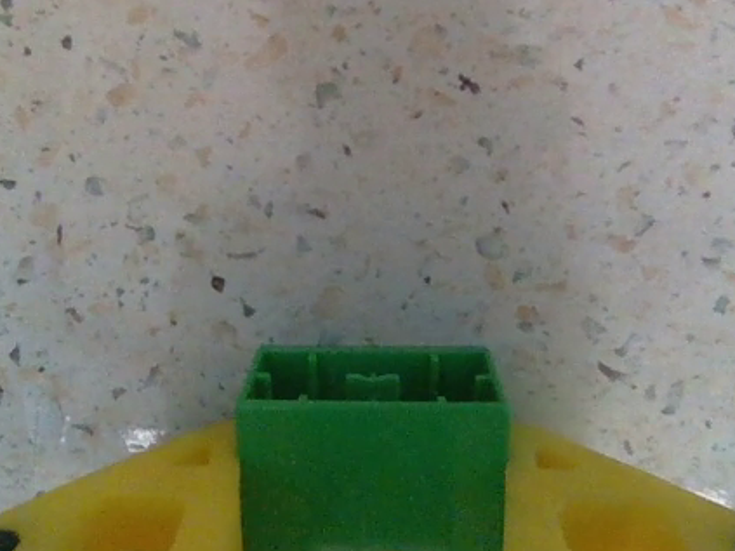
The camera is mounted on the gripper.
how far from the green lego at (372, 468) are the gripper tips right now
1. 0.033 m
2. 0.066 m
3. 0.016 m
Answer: 3
